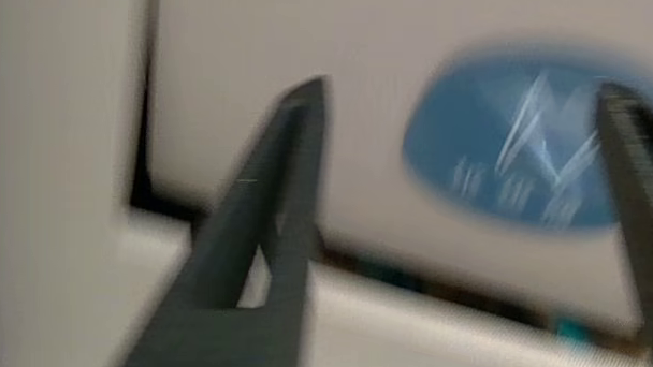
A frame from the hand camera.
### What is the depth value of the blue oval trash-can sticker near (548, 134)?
22.3cm

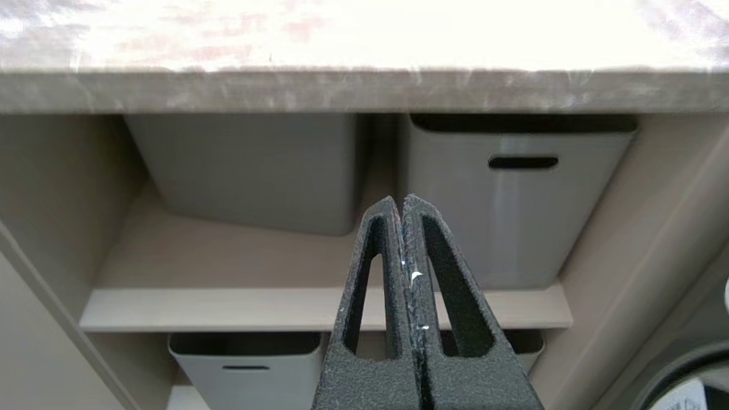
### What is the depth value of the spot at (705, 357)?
43.8cm

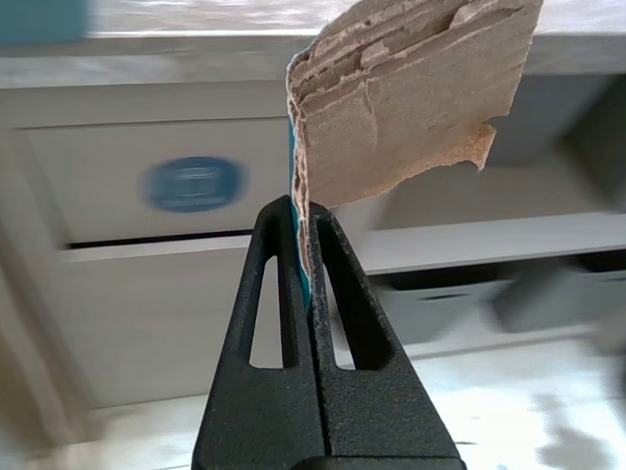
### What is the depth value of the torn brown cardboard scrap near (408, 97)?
11.4cm

